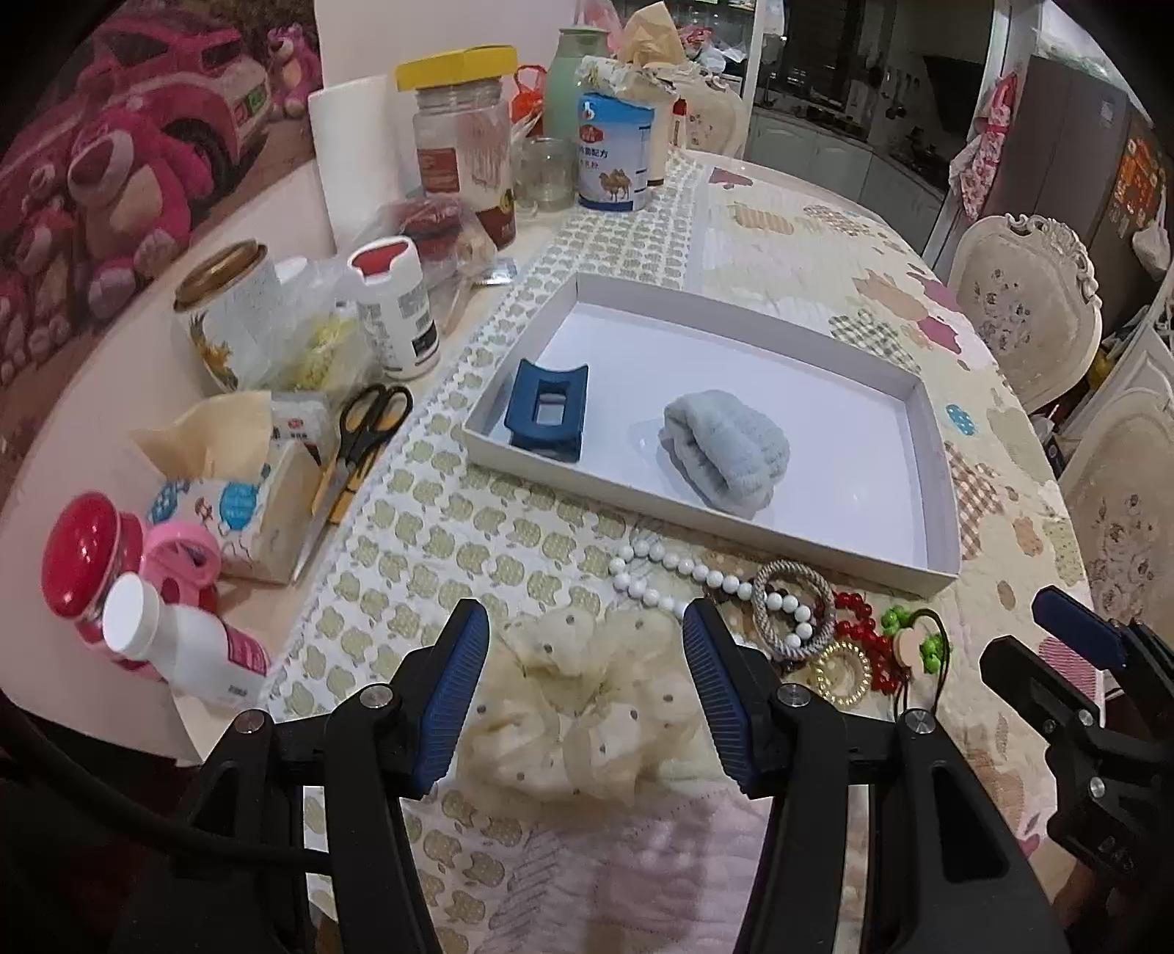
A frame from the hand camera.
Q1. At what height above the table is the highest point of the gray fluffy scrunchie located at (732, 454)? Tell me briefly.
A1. Its top is 45 millimetres up.

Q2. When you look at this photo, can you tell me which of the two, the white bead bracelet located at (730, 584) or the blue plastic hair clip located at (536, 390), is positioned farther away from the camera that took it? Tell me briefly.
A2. The blue plastic hair clip is the farther one.

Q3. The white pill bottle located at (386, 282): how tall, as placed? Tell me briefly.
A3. It's 102 millimetres tall.

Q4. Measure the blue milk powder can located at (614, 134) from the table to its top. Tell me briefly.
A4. It stands 154 millimetres high.

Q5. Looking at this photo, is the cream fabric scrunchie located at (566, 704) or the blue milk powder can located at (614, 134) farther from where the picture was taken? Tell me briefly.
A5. The blue milk powder can, it's more distant.

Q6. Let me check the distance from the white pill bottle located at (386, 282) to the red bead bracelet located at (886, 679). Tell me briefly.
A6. 410 millimetres

